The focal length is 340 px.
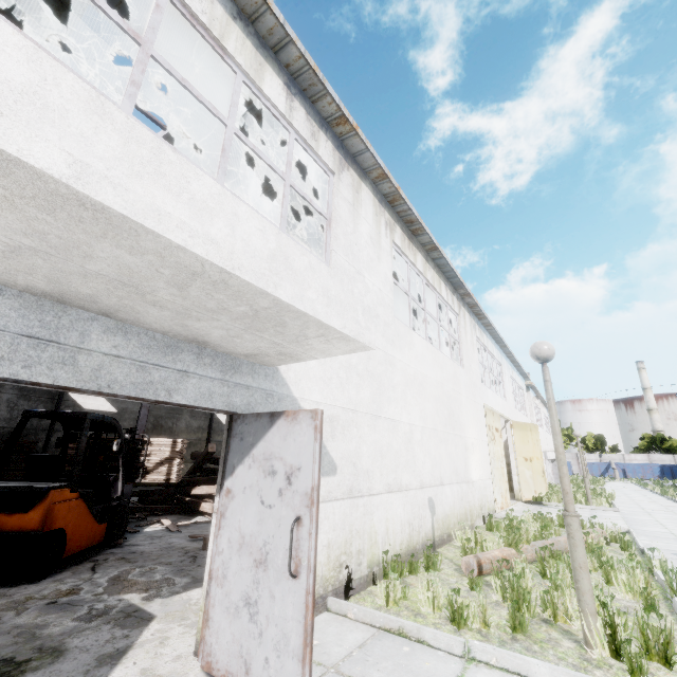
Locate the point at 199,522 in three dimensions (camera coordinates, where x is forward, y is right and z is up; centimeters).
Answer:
(888, -365, -482)

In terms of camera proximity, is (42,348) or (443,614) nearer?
(42,348)

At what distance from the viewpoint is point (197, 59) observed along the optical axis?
5.71m

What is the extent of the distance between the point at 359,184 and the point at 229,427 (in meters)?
5.85

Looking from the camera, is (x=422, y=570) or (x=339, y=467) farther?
(x=422, y=570)

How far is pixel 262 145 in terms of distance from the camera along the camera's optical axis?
23.9ft

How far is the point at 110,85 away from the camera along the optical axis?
6414mm

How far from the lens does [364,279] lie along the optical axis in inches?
267

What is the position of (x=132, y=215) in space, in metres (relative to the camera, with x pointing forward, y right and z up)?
(1.61, -0.98, 0.59)

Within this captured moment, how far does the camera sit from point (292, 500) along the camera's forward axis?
2900 mm

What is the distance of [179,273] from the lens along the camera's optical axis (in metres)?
2.08

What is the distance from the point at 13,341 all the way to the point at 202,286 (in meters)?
1.37

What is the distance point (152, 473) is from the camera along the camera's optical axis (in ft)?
25.4

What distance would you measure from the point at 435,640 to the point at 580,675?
128cm

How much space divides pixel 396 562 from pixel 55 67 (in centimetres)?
732

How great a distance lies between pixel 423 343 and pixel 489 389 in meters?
7.67

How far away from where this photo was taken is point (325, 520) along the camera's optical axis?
4.62 meters

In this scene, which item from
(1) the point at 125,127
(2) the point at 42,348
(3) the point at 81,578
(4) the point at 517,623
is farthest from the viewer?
(3) the point at 81,578

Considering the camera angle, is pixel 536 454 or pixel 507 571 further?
pixel 536 454

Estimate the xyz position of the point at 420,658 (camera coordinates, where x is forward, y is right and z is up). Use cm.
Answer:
(337, 82, -319)

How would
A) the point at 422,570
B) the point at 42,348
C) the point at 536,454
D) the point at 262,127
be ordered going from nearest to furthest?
the point at 42,348, the point at 422,570, the point at 262,127, the point at 536,454

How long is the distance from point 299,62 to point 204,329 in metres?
5.16

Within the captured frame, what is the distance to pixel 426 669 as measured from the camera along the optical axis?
3.21 metres
